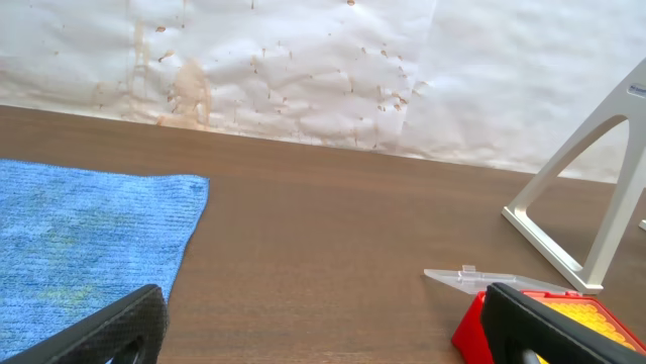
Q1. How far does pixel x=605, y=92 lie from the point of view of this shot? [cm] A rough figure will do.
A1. 65 cm from the camera.

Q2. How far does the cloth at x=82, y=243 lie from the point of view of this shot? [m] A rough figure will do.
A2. Somewhere near 0.31 m.

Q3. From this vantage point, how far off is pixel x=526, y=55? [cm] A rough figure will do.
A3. I'd estimate 60 cm.

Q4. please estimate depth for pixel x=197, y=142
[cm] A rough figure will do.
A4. It's roughly 55 cm from the lens.

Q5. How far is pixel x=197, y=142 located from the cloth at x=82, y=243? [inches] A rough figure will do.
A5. Estimated: 11 in.

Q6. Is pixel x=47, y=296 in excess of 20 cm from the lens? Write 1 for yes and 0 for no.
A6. 1

